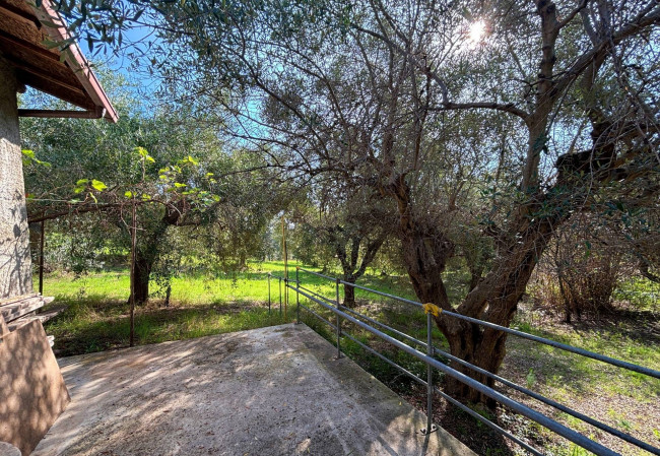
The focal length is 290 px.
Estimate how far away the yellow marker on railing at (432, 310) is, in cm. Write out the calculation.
Edges: (422, 305), (441, 311)
Actual size ≈ 15.2 cm
Size in pixels = √((441 - 422)² + (311 - 305)²) = 20 px
Distance = focal length · actual size / size in pixels = 290 · 15.2 / 20 = 220.4 cm
